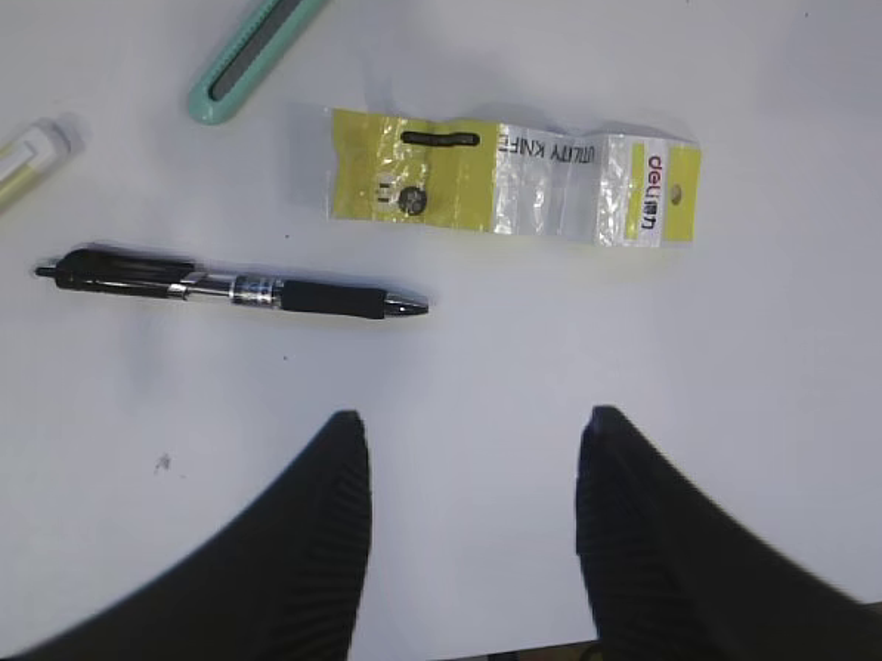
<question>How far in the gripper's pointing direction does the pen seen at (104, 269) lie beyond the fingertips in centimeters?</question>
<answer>15</answer>
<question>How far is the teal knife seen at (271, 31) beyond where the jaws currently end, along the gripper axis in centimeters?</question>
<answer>18</answer>
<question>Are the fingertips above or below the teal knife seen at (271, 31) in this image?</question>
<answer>below</answer>
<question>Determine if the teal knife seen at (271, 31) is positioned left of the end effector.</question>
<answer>yep</answer>
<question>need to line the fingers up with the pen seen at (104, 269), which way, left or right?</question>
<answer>left</answer>
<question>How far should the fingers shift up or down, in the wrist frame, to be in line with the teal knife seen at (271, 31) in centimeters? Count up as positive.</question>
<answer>5</answer>
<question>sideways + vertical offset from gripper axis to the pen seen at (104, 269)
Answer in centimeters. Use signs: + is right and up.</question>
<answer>(-13, -4)</answer>
